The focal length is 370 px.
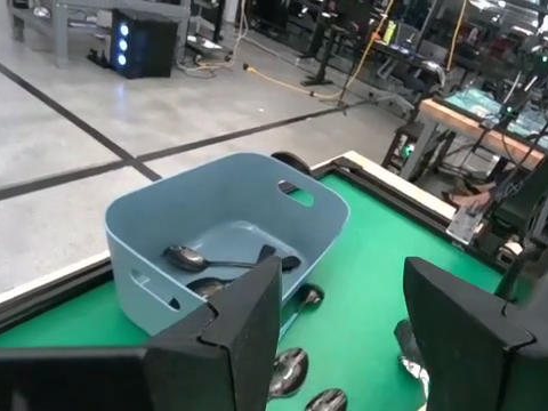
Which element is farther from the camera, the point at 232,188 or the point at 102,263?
the point at 232,188

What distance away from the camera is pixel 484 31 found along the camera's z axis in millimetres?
3918

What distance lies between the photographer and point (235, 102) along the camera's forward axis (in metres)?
3.358

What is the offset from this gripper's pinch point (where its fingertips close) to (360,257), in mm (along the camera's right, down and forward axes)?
(122, 66, 491)

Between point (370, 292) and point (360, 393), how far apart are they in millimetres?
166

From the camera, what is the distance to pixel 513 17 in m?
3.760

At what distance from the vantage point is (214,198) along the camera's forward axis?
0.519m

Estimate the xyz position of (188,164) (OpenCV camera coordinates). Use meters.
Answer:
(-0.503, -0.243, 2.278)

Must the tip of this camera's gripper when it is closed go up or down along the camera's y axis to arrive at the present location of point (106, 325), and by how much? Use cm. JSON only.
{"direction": "down", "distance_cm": 10.2}

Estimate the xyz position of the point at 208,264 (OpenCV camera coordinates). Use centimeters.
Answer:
(-8.4, 7.6, 48.8)

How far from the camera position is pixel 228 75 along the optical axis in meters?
3.901

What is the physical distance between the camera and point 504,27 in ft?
12.529

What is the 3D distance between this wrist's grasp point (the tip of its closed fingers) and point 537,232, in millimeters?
289

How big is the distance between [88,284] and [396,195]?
0.624 metres

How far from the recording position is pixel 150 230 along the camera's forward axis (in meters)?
0.431

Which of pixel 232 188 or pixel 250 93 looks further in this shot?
pixel 250 93

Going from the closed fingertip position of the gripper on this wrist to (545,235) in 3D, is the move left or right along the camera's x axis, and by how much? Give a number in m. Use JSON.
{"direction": "right", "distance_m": 0.213}

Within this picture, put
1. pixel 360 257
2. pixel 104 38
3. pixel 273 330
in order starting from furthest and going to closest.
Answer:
pixel 104 38, pixel 360 257, pixel 273 330

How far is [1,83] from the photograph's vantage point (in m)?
2.476

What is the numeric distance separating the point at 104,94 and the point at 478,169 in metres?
3.031

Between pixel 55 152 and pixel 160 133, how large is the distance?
0.652 m

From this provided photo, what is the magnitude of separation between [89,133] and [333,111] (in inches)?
97.72

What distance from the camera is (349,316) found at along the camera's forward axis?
48.5cm

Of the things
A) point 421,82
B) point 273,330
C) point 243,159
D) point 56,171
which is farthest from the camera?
point 421,82

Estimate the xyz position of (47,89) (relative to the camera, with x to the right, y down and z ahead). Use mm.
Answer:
(-1481, -762, 2573)

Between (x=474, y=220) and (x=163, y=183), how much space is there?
67.6 cm

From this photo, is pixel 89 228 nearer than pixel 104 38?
Yes
